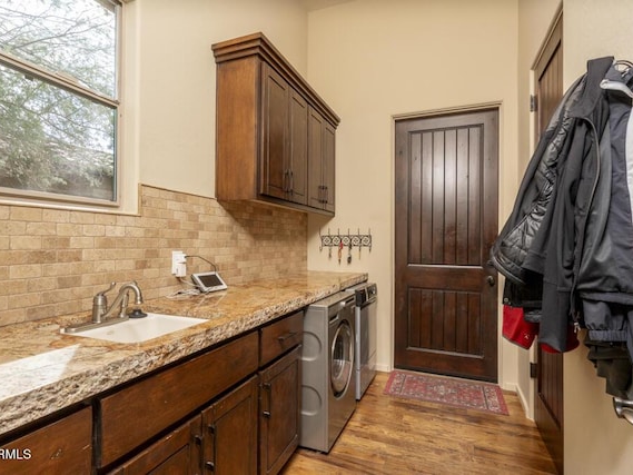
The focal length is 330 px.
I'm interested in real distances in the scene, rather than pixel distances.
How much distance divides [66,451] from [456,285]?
296 cm

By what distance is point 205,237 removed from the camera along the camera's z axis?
2.09 meters

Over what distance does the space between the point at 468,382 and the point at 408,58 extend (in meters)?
3.02

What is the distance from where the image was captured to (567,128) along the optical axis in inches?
44.0

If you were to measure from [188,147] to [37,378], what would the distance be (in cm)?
152

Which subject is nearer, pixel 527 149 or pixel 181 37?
pixel 181 37

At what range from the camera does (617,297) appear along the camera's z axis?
0.87 metres

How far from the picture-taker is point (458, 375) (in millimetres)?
3043

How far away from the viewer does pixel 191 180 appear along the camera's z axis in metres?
1.98

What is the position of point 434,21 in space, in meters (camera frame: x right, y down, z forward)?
(1.09, -2.00, 3.12)

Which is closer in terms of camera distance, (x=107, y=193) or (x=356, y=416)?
(x=107, y=193)

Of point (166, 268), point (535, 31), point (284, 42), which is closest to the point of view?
point (166, 268)

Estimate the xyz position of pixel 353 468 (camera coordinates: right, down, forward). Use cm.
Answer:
(20, 125, 181)

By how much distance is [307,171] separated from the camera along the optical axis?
109 inches

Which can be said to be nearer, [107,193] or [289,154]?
[107,193]

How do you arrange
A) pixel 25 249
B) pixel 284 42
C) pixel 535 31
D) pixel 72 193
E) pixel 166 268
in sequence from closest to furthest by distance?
1. pixel 25 249
2. pixel 72 193
3. pixel 166 268
4. pixel 535 31
5. pixel 284 42

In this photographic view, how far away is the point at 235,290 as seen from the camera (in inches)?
80.3

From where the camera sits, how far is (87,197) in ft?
4.94

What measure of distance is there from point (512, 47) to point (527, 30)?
0.42 metres

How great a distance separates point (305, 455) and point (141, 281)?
134 centimetres

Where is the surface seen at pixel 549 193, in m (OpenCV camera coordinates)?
(0.79, -0.15, 1.15)

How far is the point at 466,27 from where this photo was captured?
303 cm

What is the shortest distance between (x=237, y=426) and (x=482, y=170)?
110 inches
